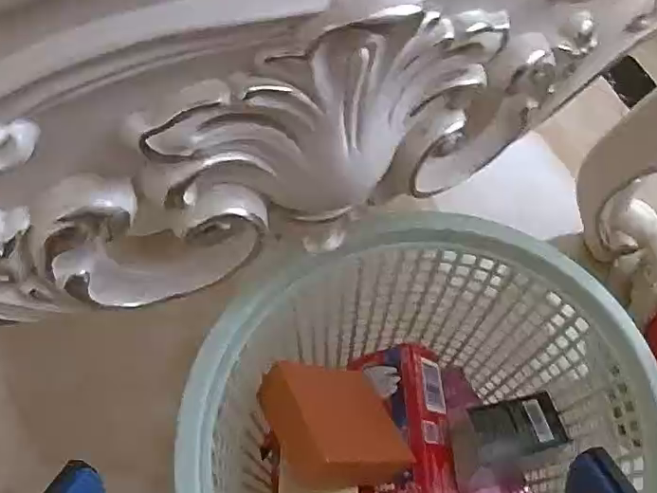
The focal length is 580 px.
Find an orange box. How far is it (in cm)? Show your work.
Position in the image: (331, 422)
Endpoints: (293, 362), (365, 484)
Size in the image = √((365 - 293)² + (484 - 362)²) = 142 px
Real size ≈ 7.9 cm
Depth = focal length × real size / size in the image = 580 × 7.9 / 142 = 32.3 cm
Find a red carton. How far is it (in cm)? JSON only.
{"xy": [405, 374], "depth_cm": 35.4}
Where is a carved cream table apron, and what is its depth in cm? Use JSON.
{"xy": [78, 3], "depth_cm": 9.6}
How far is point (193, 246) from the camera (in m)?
0.196
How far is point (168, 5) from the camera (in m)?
0.110
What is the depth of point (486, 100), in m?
0.213
